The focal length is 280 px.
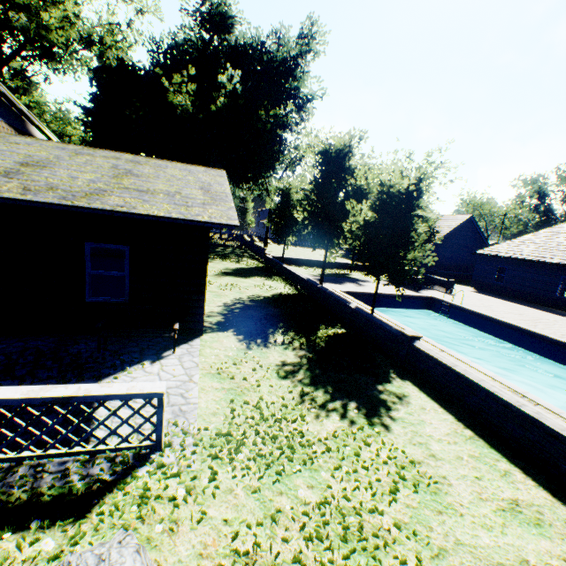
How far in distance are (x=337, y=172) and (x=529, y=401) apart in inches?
511

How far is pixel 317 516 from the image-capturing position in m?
3.64

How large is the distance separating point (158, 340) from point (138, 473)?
449cm

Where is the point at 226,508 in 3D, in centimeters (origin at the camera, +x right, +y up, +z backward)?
(-71, -286, -360)

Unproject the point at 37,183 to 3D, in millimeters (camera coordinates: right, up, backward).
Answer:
(-5599, 2270, -6457)

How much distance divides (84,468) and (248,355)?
436 cm

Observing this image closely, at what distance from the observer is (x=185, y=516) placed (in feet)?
11.3

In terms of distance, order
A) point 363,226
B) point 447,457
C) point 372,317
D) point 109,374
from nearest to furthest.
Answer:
point 447,457 → point 109,374 → point 372,317 → point 363,226

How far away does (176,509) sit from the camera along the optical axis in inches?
138

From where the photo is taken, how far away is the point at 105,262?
1817 cm

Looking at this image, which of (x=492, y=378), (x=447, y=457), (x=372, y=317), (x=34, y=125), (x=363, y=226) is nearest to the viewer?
(x=447, y=457)

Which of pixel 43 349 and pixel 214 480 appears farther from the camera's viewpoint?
pixel 43 349

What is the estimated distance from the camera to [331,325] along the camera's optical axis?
36.4ft

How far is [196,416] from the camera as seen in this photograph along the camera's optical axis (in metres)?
5.17

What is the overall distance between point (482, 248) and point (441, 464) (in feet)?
131

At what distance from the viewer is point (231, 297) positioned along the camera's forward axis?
1352cm

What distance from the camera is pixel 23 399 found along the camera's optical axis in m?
3.56

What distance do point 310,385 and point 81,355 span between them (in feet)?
18.0

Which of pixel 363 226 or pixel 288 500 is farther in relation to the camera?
pixel 363 226

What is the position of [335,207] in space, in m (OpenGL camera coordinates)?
(2.83, 4.07, -15.23)

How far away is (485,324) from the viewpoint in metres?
16.5

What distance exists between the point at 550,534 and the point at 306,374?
4.64m

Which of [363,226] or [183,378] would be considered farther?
[363,226]
